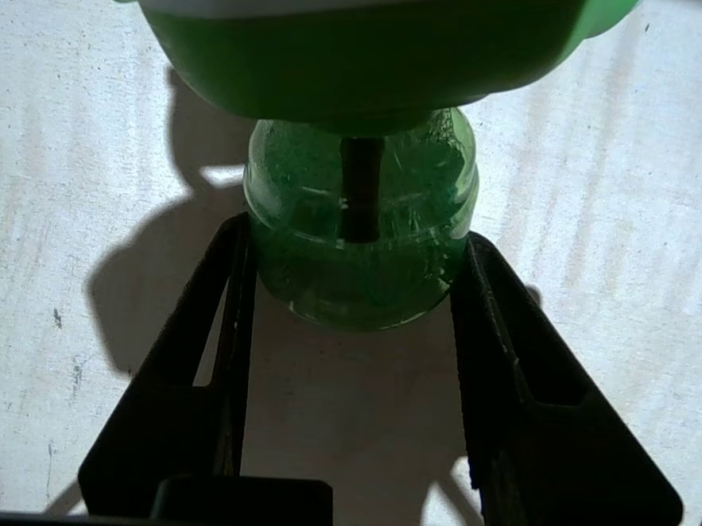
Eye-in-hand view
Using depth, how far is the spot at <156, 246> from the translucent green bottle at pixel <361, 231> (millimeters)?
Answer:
About 62 mm apart.
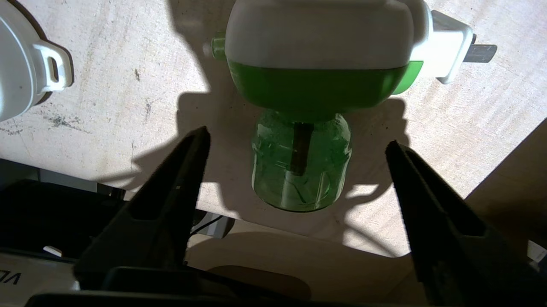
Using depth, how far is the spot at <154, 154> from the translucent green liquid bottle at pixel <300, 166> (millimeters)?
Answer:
About 91 mm apart.
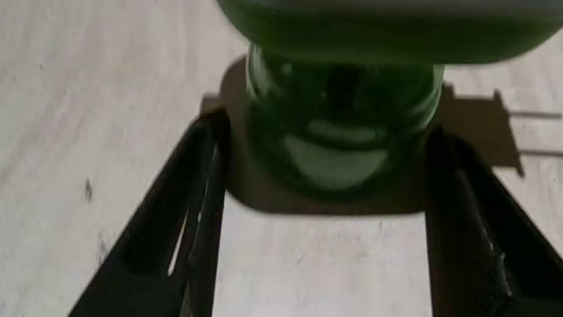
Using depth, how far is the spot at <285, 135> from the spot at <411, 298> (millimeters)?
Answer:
About 47 mm apart.
